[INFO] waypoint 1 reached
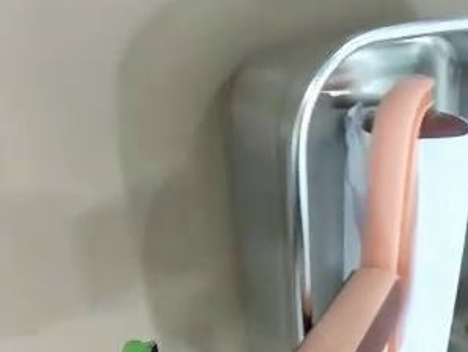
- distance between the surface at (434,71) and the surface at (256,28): 8.5 cm.
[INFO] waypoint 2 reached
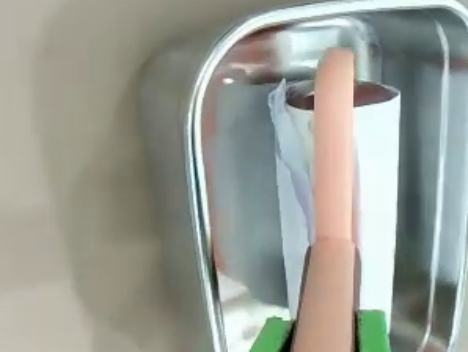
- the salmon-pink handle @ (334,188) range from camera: 16.9 cm.
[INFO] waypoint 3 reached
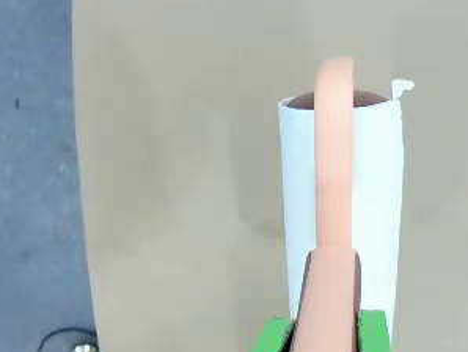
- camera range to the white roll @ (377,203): 19.5 cm.
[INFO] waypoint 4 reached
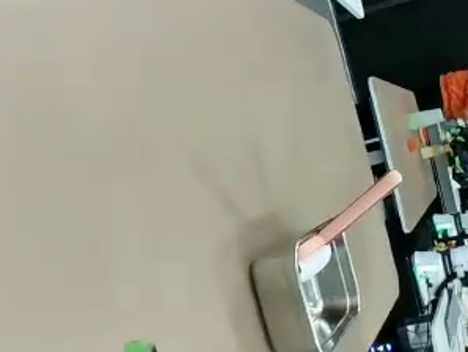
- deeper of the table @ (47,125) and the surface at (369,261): The surface at (369,261).
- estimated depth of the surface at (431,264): 204.2 cm.
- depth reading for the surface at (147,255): 42.9 cm.
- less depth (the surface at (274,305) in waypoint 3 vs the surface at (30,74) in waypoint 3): The surface at (274,305) in waypoint 3.
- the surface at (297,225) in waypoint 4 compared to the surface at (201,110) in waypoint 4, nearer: The surface at (201,110) in waypoint 4.
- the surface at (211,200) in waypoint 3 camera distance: 32.5 cm.
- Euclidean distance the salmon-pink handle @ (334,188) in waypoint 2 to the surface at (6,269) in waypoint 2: 11.3 cm.
